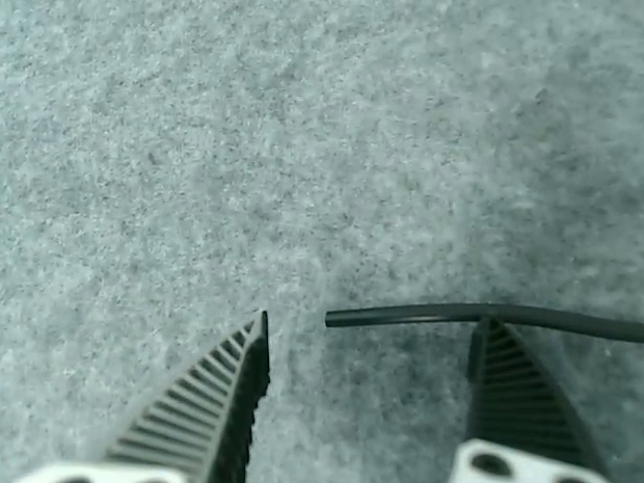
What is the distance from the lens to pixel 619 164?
0.481ft

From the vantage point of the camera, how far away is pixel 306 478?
14.1cm

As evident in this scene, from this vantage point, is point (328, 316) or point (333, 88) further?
point (333, 88)

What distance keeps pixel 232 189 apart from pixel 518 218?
0.100 m

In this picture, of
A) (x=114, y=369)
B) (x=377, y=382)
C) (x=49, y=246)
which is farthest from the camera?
(x=49, y=246)

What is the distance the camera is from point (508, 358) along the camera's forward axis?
10.4 centimetres

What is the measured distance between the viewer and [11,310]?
7.21 inches

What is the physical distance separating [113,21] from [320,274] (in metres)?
0.155

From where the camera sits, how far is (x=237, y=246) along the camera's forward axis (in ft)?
0.553

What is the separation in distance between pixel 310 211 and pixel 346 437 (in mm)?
75

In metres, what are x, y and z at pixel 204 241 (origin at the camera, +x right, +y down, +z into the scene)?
(-0.043, 0.000, 0.172)

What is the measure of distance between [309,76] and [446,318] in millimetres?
103

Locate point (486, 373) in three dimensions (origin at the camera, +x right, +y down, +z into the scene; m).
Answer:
(0.035, 0.028, 0.100)

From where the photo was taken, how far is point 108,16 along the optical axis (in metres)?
0.214

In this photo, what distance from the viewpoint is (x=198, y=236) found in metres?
0.173

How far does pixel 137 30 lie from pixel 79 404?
0.156m

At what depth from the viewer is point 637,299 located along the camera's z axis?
13.5cm

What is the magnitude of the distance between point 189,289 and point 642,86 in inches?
6.51

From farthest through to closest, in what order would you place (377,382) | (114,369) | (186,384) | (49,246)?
(49,246), (114,369), (377,382), (186,384)

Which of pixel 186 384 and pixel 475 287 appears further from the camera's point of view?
pixel 475 287

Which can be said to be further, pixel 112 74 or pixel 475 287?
pixel 112 74

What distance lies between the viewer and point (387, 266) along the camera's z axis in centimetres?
15.5

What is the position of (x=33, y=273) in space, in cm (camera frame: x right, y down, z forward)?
(-11.5, 1.3, 18.5)
